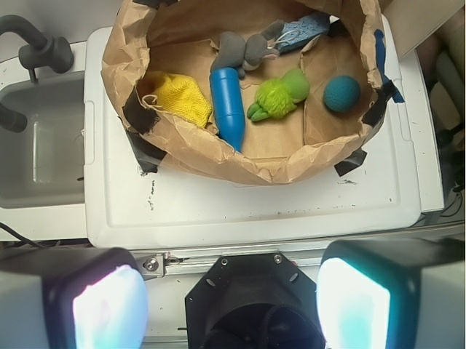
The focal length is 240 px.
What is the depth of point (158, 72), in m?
0.279
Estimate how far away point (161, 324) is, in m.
0.284
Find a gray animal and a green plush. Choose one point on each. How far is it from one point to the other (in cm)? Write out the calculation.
Gray animal: pixel (242, 54), depth ≈ 26.8 cm
Green plush: pixel (279, 96), depth ≈ 25.8 cm
Offset across the image ≈ 6.4 cm
Depth offset = 26.8 − 25.8 = 1.0 cm
Distance = √(offset across the image² + depth offset²) = √(6.4² + 1.0²) = 6.5 cm
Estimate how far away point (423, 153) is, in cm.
28.4
